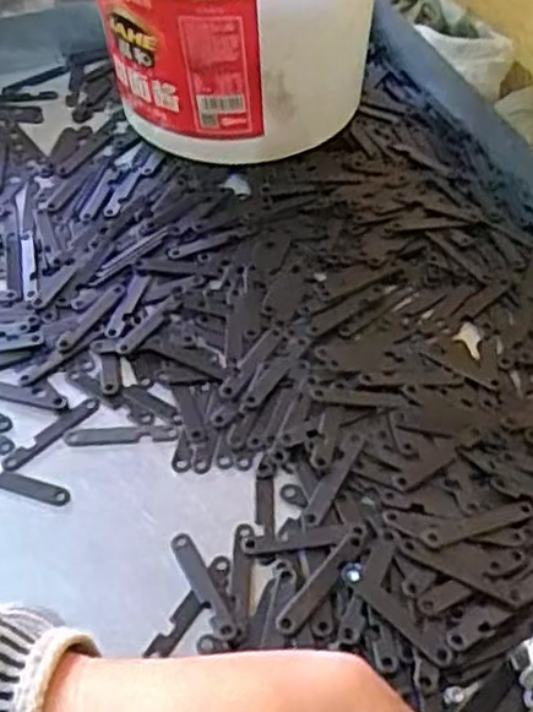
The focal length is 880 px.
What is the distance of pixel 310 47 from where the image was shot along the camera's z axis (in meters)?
0.48

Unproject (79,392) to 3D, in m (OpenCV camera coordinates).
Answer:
(-0.091, 0.018, 0.427)

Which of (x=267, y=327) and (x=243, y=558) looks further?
(x=267, y=327)

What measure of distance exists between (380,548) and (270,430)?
2.95 inches

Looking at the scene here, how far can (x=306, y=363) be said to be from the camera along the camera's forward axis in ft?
1.44

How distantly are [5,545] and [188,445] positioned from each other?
8.9 cm

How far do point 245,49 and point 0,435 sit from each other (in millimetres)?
240

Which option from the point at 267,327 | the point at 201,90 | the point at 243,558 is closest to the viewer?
the point at 243,558

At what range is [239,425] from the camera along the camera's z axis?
415 mm

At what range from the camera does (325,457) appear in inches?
15.80

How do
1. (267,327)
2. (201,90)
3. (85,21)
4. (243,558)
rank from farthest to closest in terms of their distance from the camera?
1. (85,21)
2. (201,90)
3. (267,327)
4. (243,558)

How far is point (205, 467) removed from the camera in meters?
0.40

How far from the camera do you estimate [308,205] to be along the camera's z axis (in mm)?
513

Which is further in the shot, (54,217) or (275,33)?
(54,217)

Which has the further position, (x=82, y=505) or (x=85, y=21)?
(x=85, y=21)

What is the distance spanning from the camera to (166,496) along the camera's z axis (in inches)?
15.44

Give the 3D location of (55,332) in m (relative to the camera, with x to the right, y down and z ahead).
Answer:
(-0.108, -0.012, 0.447)

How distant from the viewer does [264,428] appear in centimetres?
41.3

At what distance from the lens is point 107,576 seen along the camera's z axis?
36.9cm

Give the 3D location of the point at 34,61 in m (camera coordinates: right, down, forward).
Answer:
(-0.166, -0.211, 0.613)

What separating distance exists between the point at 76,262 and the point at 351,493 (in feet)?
0.66

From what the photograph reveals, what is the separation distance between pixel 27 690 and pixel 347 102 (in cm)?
40.5

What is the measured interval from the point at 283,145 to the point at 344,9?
95 millimetres
